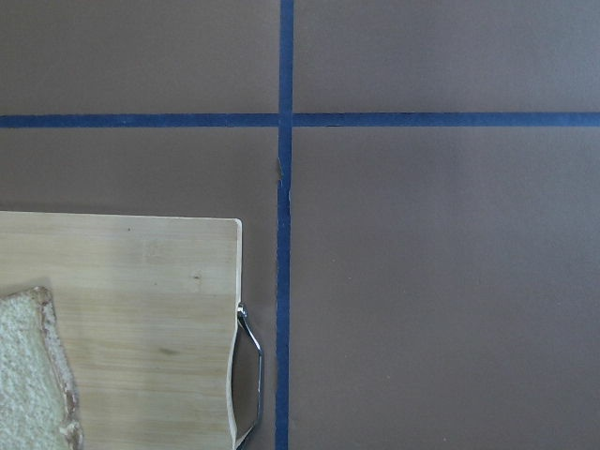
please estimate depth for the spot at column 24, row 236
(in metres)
0.323 m.
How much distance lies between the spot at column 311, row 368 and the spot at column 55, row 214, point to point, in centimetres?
22.3 cm.
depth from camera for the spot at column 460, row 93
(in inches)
12.5 in.
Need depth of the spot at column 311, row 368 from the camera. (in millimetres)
327 mm.
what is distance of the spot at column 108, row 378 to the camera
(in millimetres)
322 mm.
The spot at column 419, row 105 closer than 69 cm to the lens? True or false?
True.
